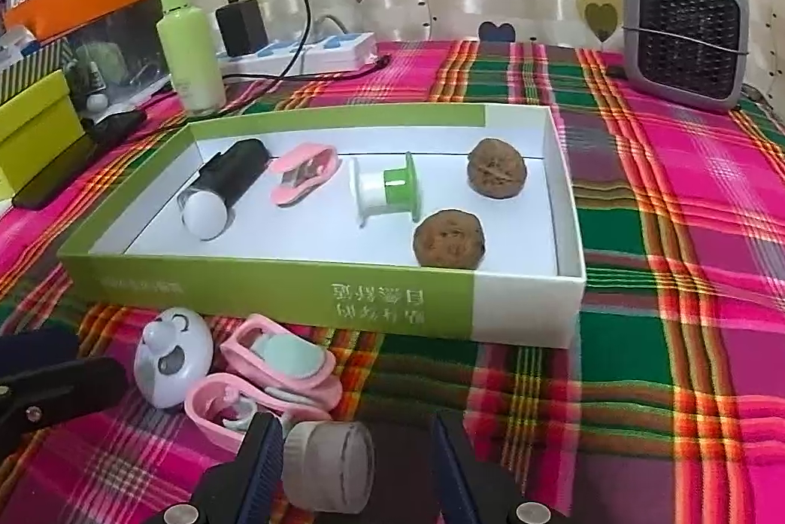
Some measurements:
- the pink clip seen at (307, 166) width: 0.026 m.
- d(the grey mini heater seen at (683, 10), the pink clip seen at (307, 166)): 0.340 m.
